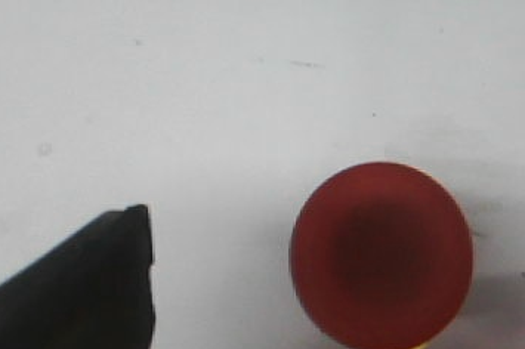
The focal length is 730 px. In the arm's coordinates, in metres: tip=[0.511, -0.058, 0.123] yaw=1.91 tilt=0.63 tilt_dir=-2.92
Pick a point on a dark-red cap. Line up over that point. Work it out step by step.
Dark-red cap: pixel (382, 256)
Spot straight below the gripper: (343, 294)
Offset right in the picture ≈ 0.008 m
Offset up in the picture ≈ 0.007 m
Picture right, in the arm's axes = (cos(yaw), sin(yaw)) = (cos(1.91), sin(1.91)) = (-0.333, 0.943)
Picture up, in the arm's axes = (-sin(yaw), cos(yaw)) = (-0.943, -0.333)
Move = offset right × picture right + offset up × picture up = 0.008 × (-0.333, 0.943) + 0.007 × (-0.943, -0.333) = (-0.009, 0.005) m
Goal = tip + move = (0.511, -0.058) + (-0.009, 0.005) = (0.502, -0.053) m
Distance to move = √((-0.009)² + 0.005²) = 0.010 m
Lined up before the move (within 0.02 m)? 0.010 < 0.02, so yes
